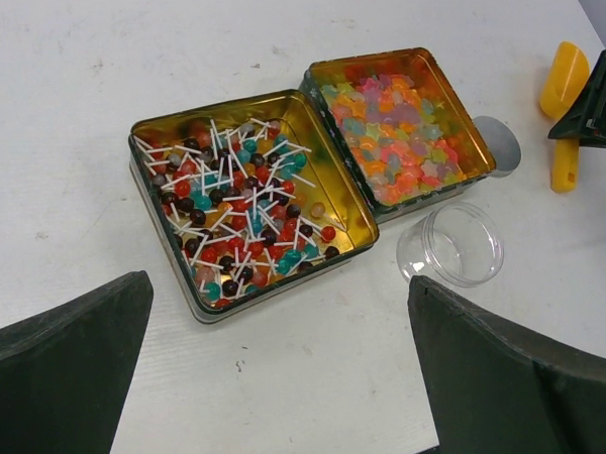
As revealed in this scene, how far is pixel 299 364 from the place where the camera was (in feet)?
1.237

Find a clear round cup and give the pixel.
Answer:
(451, 244)

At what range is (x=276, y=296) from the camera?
39.4 centimetres

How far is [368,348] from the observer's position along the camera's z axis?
0.405 meters

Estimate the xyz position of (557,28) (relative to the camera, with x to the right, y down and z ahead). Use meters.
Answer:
(0.424, -0.331, 0.735)

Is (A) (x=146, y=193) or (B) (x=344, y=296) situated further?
(B) (x=344, y=296)

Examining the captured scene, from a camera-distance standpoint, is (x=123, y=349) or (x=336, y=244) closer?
(x=123, y=349)

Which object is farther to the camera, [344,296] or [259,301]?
[344,296]

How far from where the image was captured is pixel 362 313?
41.6cm

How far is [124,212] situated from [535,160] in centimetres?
51.8

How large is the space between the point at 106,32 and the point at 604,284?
641mm

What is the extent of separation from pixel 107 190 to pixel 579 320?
526mm

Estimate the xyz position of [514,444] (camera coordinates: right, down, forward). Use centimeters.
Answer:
(3.7, 3.8, 7.7)

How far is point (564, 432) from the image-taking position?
0.204ft

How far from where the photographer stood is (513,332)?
0.304ft

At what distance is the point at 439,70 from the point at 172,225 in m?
0.352

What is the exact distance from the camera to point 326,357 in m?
0.388

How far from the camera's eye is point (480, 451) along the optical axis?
3.57 inches

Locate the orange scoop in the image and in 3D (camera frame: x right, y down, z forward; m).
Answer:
(565, 77), at (0.358, -0.204, 0.601)
